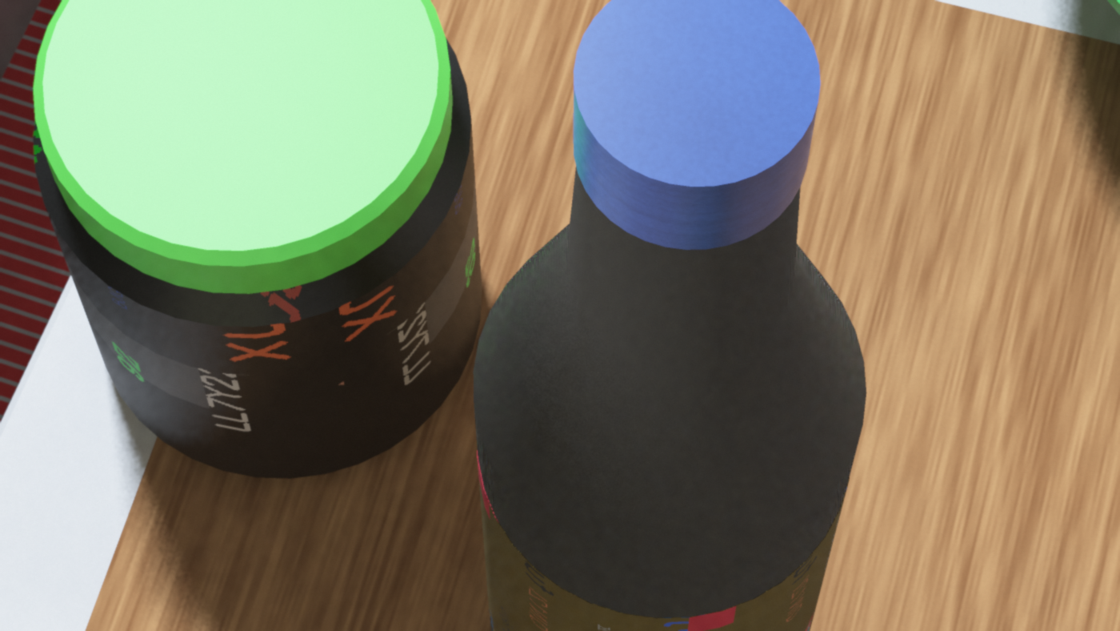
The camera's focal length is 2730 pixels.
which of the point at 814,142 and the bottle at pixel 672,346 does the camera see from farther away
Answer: Between the point at 814,142 and the bottle at pixel 672,346, the more distant from the lens is the point at 814,142.
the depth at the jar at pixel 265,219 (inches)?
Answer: The z-distance from the camera to the jar at pixel 265,219 is 18.5 inches.
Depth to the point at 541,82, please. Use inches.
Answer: The estimated depth of the point at 541,82 from the camera is 23.5 inches.
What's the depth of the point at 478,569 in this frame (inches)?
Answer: The point at 478,569 is at a depth of 21.6 inches.
